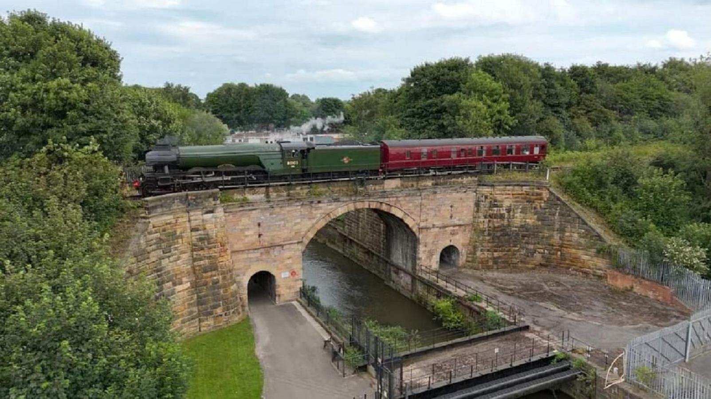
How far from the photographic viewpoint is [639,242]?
2364cm

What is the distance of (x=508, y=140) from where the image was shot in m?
29.1

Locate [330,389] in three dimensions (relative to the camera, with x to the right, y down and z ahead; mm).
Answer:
(-815, 6144, 15633)

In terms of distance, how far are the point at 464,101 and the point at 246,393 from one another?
3051 cm

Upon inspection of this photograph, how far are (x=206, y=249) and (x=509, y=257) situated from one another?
16782mm

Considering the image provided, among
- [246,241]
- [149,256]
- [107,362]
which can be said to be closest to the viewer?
[107,362]

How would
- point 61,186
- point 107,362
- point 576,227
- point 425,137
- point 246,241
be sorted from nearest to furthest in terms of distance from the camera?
point 107,362, point 61,186, point 246,241, point 576,227, point 425,137

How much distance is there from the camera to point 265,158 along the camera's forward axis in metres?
22.8

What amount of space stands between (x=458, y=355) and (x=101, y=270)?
12.5 meters

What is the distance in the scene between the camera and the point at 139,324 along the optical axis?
11.1 m

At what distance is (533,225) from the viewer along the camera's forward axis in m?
27.4

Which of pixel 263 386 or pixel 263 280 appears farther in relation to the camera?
pixel 263 280

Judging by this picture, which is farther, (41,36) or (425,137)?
(425,137)

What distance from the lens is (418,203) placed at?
26141 mm

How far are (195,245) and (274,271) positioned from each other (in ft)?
13.9

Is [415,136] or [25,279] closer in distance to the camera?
[25,279]

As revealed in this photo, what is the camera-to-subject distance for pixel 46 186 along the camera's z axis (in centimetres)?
1535

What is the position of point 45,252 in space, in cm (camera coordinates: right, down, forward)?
(-743, 127, 1160)

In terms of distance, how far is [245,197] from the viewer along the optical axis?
21734 mm

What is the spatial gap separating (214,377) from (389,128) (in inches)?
1405

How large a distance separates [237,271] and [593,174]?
2041 centimetres

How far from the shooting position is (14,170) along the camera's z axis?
16.0 metres

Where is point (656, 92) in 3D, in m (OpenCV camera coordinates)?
(33.15, -11.76, 53.44)
